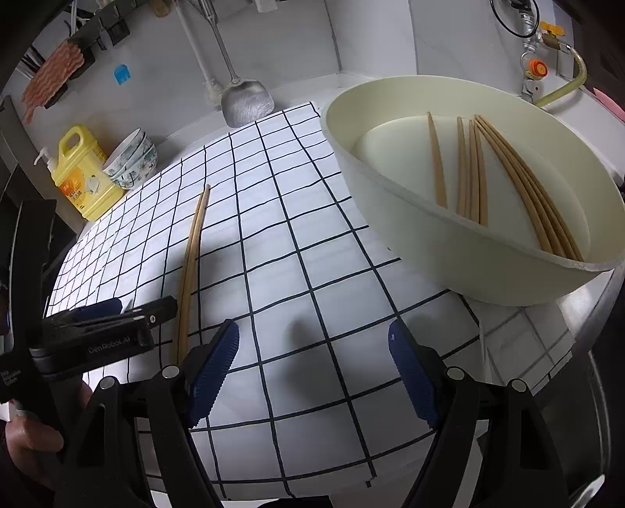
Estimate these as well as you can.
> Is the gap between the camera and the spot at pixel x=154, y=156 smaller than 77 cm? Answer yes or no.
yes
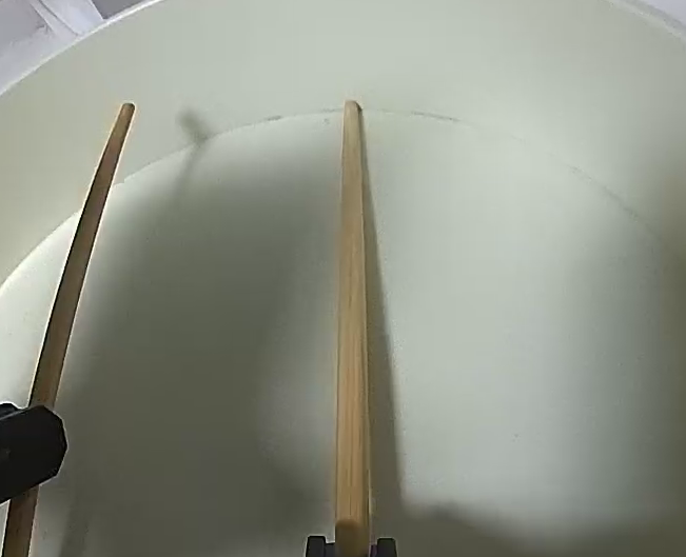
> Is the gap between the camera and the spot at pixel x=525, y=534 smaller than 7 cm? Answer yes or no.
no
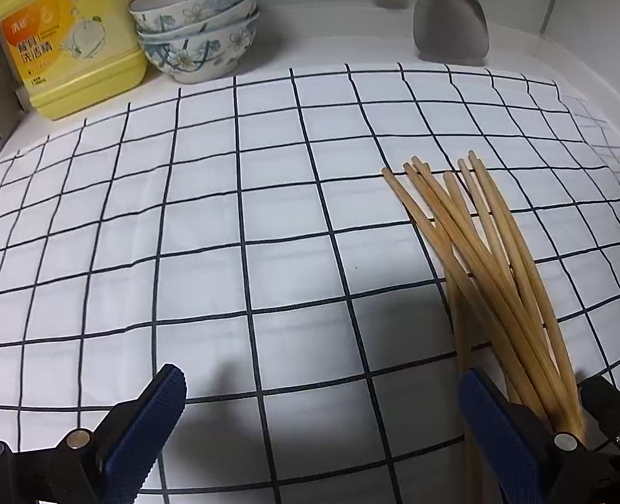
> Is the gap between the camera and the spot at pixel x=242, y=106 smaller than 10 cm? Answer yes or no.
no
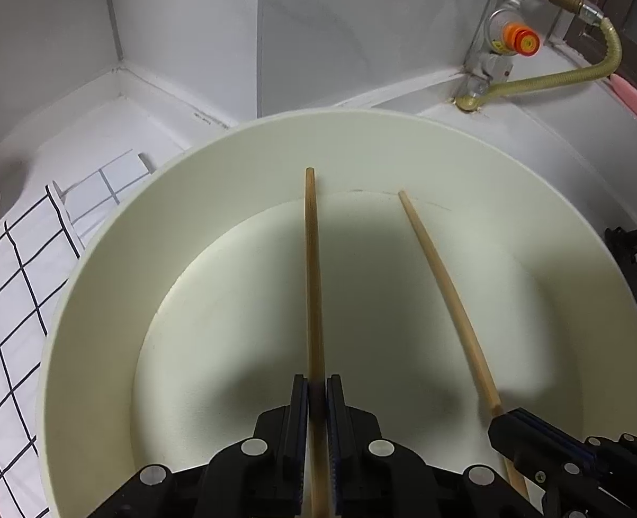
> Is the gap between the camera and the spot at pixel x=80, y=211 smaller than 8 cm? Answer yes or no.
no
